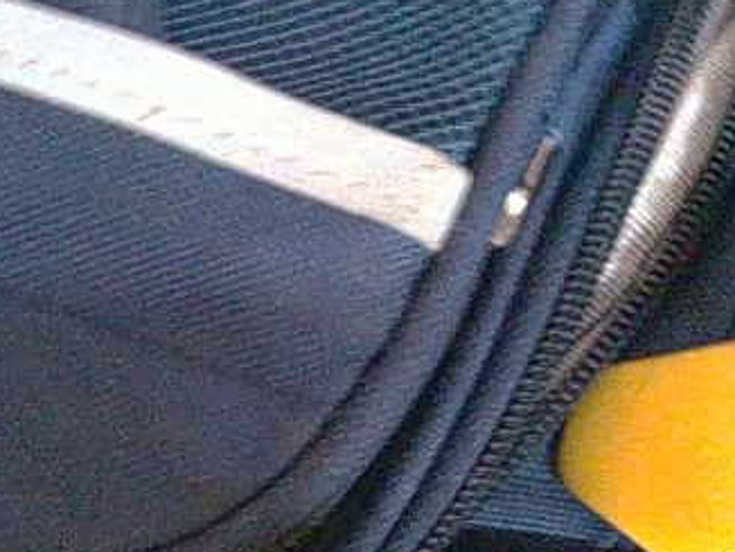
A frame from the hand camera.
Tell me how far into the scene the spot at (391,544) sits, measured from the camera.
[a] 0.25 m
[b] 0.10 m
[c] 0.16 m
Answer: b
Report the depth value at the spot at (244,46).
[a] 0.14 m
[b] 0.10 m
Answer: b
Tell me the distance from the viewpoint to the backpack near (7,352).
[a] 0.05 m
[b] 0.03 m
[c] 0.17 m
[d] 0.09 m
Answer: d
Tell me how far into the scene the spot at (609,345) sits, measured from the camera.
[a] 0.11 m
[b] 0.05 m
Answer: a
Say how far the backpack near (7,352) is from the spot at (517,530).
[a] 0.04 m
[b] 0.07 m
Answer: b
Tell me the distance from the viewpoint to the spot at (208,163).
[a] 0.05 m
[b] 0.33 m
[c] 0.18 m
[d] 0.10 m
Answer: d
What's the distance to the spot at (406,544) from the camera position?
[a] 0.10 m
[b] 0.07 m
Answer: a
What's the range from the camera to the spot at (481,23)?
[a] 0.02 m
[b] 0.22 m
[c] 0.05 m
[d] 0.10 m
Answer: d
